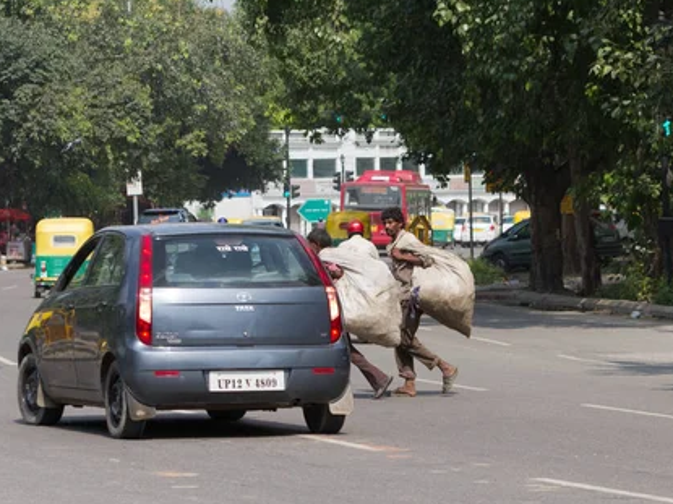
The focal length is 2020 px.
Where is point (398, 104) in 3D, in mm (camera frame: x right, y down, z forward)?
(1237, -2962, 40585)

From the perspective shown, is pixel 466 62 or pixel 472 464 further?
pixel 466 62

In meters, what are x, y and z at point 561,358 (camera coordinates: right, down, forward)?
(2.77, 1.31, 24.81)

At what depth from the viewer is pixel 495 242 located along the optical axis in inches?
2374

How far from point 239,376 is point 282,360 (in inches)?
13.0

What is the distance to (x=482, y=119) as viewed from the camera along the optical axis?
1472 inches

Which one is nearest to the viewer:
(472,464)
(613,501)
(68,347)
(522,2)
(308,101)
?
(613,501)

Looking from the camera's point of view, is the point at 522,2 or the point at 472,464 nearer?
the point at 472,464

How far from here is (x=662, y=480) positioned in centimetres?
1148

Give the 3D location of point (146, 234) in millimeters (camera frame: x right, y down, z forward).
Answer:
(-1324, -124, 14112)

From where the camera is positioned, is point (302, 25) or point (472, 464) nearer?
point (472, 464)

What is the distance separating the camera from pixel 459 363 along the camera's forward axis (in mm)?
23859

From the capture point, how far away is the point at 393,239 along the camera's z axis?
19.0 metres

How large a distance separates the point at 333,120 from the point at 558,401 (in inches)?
1648

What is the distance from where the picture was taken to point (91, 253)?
15.3 meters

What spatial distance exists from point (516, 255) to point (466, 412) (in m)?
42.9

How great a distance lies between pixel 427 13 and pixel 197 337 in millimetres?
23743

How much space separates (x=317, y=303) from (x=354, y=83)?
35.4 meters

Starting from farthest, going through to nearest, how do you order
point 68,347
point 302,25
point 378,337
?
point 302,25, point 378,337, point 68,347

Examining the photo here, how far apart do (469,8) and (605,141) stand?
4693mm

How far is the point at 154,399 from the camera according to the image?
537 inches

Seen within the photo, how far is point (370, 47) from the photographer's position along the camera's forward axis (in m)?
38.9

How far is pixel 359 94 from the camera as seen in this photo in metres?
49.4
